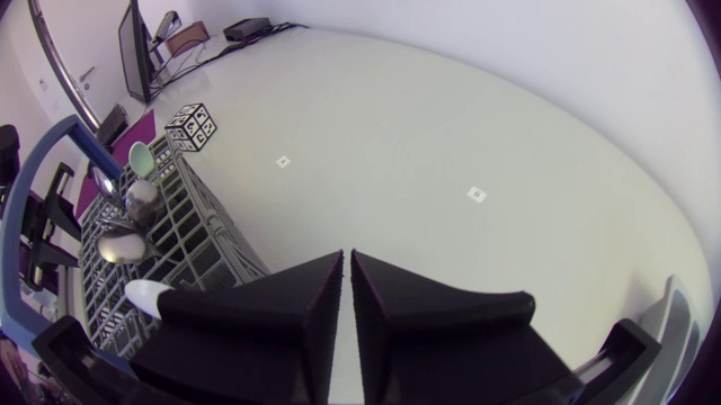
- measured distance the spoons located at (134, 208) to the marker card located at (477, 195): 30.2 centimetres
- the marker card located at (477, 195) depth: 24.3 centimetres
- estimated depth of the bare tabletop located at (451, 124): 31.1 centimetres
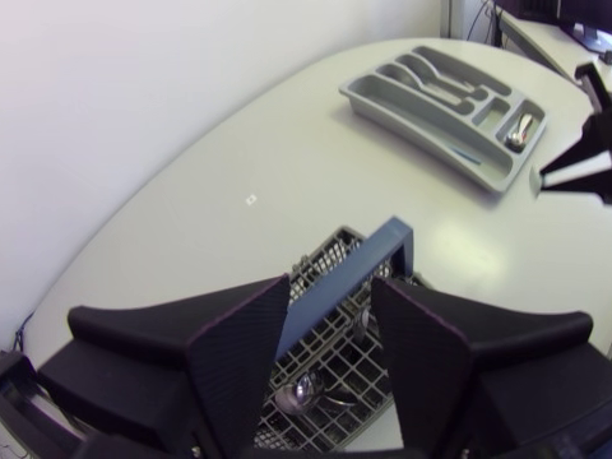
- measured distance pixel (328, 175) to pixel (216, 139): 29.8 centimetres
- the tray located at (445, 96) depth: 50.5 centimetres
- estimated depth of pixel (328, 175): 47.7 centimetres
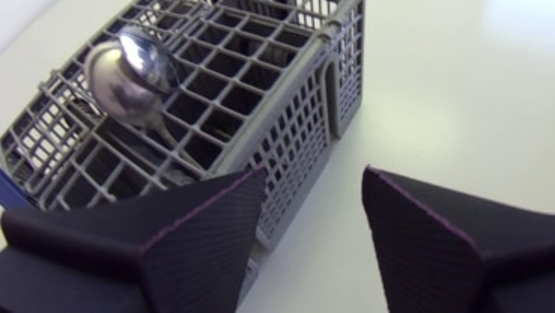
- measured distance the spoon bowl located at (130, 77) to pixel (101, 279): 11.1 centimetres
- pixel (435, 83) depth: 27.2 centimetres
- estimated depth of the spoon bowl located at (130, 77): 13.5 centimetres
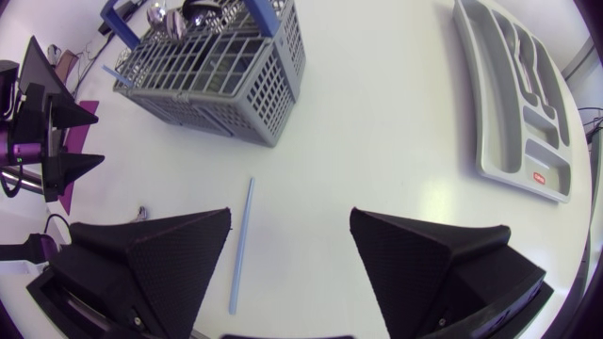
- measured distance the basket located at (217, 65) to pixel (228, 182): 14.9 centimetres
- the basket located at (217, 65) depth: 15.7 centimetres
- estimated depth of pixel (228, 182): 26.0 centimetres
